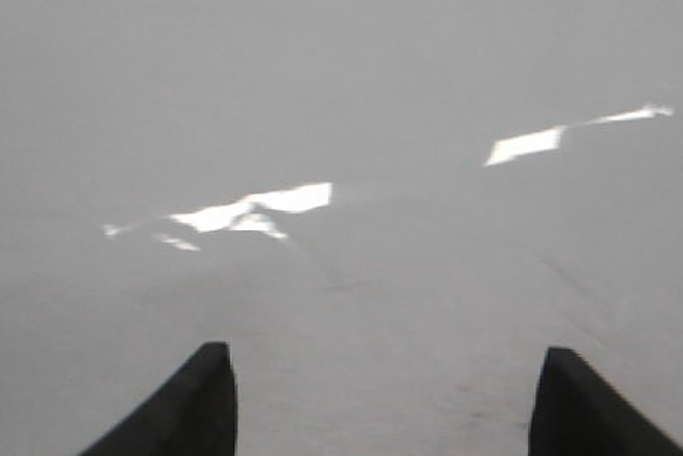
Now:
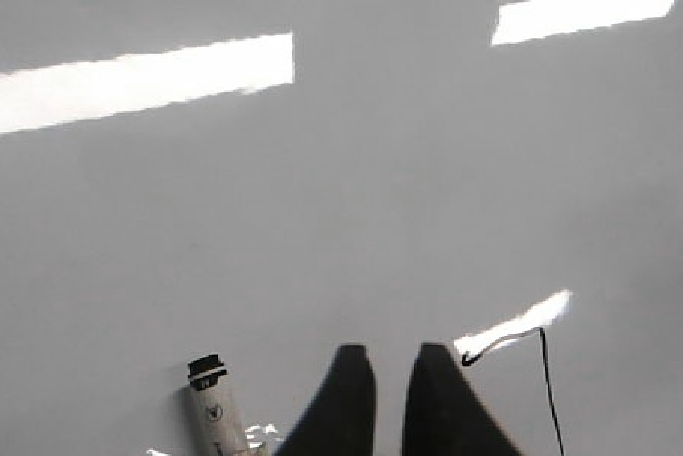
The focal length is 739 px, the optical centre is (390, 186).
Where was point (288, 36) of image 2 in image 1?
out of view
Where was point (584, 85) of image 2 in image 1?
out of view
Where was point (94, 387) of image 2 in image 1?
[189, 105]
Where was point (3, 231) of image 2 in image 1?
out of view
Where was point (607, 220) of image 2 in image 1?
out of view
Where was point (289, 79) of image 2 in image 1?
out of view
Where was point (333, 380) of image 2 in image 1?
on the gripper
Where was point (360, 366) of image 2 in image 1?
on the gripper
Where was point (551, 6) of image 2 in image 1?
out of view
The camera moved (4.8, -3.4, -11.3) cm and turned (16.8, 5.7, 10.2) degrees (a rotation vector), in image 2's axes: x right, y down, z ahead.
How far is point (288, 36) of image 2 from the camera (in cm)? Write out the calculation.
Match in image 1: out of view, so can't triangulate
Depth ≈ 38.5 cm
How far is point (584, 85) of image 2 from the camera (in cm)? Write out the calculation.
Match in image 1: out of view, so can't triangulate
Depth ≈ 48.4 cm
